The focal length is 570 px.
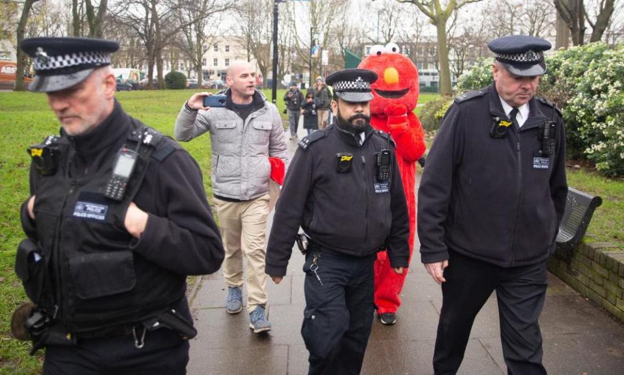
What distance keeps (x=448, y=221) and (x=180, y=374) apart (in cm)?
181

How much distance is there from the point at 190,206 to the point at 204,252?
0.20 meters

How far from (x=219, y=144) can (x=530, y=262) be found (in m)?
2.62

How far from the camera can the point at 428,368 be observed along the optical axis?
13.3ft

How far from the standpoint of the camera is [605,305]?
15.9 ft

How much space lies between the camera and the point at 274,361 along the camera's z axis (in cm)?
416

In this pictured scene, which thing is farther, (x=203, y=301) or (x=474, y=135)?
(x=203, y=301)

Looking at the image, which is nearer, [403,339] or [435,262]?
[435,262]

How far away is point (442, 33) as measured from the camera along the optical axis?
78.5 ft

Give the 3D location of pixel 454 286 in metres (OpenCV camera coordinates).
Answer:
(0.86, 0.60, 3.44)

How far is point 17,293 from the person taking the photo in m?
4.88

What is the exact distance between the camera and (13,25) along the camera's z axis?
1193 inches

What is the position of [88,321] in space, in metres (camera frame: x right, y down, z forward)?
(-0.85, 0.51, 2.16)

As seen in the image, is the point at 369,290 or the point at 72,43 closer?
the point at 72,43

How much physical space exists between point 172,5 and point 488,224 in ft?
98.5

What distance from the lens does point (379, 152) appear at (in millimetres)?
3496

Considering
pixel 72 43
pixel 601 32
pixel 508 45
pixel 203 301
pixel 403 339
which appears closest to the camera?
pixel 72 43

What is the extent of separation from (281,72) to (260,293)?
7076 cm

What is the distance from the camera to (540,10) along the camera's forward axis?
1861 inches

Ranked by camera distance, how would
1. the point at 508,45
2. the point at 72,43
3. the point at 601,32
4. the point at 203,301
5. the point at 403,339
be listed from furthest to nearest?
the point at 601,32, the point at 203,301, the point at 403,339, the point at 508,45, the point at 72,43

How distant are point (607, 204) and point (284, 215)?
17.3 ft

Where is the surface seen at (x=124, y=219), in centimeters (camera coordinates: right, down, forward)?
(-70, 12, 211)

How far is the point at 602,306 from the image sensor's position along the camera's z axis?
492 centimetres
